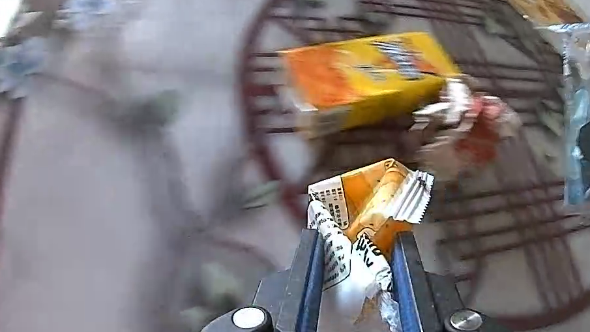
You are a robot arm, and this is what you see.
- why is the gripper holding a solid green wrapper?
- it's not green, it's orange and white
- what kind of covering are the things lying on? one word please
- tablecloth
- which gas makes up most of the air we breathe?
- nitrogen
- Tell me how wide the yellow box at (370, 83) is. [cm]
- 6.5 cm.
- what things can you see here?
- an orange and white wrapper held in the gripper, a yellow and orange box, a crumpled red and white wrapper, and some clear bluish plastic at the right edge.
